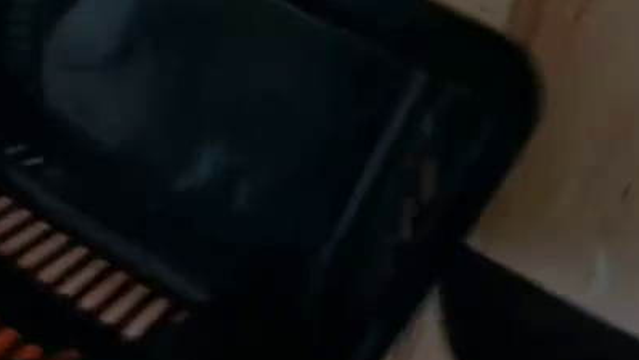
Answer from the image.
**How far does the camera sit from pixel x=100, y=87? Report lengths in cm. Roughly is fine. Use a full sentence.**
The distance from the camera to pixel x=100, y=87 is 13 cm.

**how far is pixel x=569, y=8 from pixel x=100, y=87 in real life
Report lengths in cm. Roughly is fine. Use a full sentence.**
distance from pixel x=100, y=87 to pixel x=569, y=8 is roughly 11 cm

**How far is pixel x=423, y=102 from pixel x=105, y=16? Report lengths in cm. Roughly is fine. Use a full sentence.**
The distance of pixel x=423, y=102 from pixel x=105, y=16 is about 8 cm.

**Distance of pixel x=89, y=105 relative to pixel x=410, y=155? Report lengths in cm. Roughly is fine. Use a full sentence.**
The vector from pixel x=410, y=155 to pixel x=89, y=105 has a length of 8 cm.

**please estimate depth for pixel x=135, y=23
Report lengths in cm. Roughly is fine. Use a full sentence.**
The photo places pixel x=135, y=23 at a depth of 12 cm.

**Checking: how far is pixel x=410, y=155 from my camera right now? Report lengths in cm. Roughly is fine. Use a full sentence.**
In camera coordinates, pixel x=410, y=155 has a depth of 11 cm.

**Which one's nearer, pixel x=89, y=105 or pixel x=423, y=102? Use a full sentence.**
The nearer to the camera, of pixel x=89, y=105 and pixel x=423, y=102, is pixel x=423, y=102.

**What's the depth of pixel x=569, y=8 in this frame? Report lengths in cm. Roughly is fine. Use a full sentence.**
The range from the camera to pixel x=569, y=8 is 10 cm.

